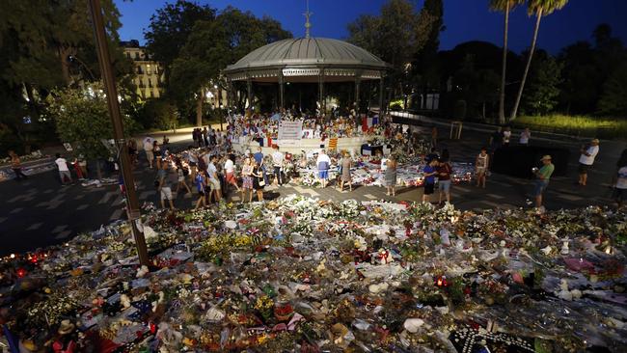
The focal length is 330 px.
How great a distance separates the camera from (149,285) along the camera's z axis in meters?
6.08

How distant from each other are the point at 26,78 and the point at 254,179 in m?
26.8

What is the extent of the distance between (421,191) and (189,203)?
8.30 m

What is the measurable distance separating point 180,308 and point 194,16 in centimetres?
4755

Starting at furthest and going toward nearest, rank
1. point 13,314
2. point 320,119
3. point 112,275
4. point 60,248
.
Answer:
point 320,119
point 60,248
point 112,275
point 13,314

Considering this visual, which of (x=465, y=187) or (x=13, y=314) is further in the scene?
(x=465, y=187)

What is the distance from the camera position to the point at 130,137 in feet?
52.0

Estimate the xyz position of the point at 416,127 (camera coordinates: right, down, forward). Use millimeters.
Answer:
(11378, -5395, 36438)

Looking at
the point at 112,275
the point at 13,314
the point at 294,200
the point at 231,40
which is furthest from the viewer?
the point at 231,40

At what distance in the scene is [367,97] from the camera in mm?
36656

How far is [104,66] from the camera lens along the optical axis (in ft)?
17.6

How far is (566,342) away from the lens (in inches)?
179

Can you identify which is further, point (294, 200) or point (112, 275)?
point (294, 200)

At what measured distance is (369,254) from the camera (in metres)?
7.21

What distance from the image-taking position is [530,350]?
14.8 feet

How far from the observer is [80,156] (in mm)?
14156

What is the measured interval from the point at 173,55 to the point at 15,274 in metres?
44.2

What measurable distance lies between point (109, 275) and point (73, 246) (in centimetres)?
245

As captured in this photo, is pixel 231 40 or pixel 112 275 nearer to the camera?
pixel 112 275

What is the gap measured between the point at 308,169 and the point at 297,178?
144cm

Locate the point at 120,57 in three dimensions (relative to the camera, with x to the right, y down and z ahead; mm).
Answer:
(-17893, -11021, 30438)

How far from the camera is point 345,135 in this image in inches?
728

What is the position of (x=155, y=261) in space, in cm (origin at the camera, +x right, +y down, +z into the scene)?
(-336, 182, 702)
